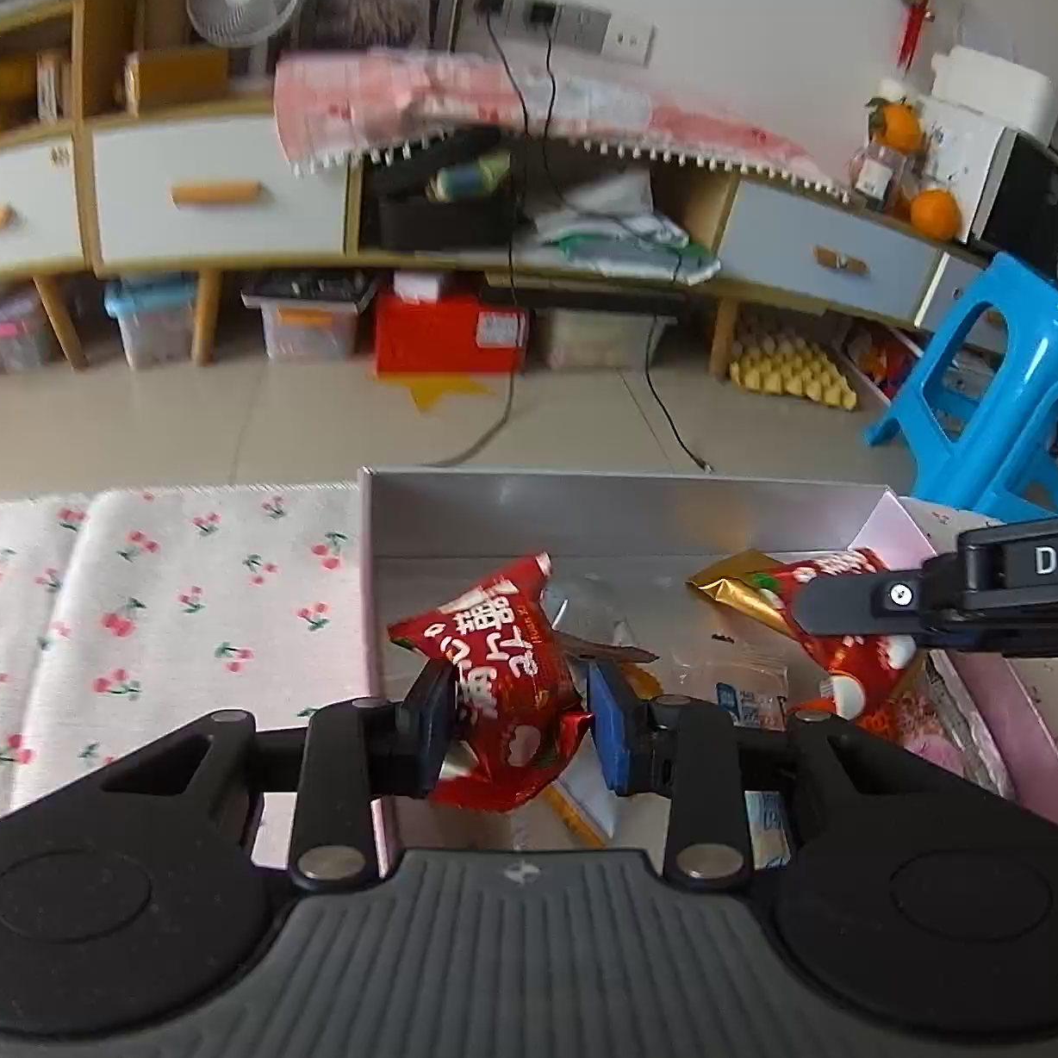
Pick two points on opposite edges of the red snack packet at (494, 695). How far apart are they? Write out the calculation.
Real size ≈ 5.3 cm
Edge pixels: (467, 591), (523, 804)
Apparent size = √((523 − 467)² + (804 − 591)²) = 220 px
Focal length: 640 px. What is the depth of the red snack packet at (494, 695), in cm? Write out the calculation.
Distance from the camera = focal length × real size / apparent size = 640 × 5.3 / 220 = 15.4 cm
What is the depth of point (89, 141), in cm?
58.8
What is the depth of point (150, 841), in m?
0.056
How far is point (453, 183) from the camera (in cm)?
73.4
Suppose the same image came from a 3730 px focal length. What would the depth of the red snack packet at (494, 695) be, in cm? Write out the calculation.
Distance from the camera = focal length × real size / apparent size = 3730 × 5.3 / 220 = 89.9 cm
